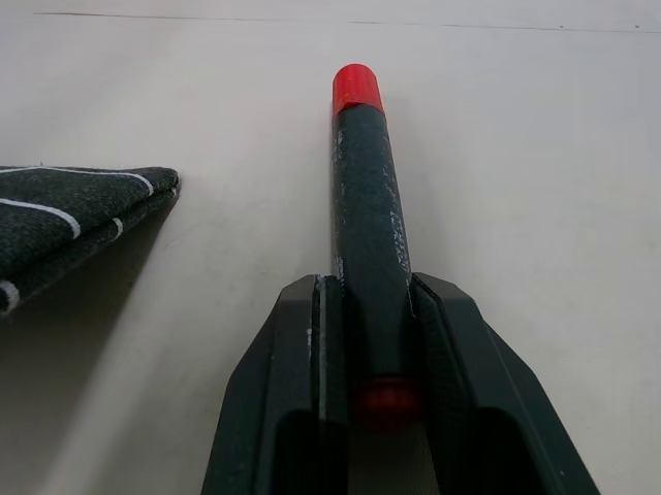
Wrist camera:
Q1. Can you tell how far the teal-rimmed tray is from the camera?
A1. I'd need a view that shows the teal-rimmed tray, and this one doesn't.

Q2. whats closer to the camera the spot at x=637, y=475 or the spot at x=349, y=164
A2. the spot at x=637, y=475

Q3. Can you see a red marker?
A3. yes

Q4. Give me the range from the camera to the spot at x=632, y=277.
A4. approx. 10.6 cm

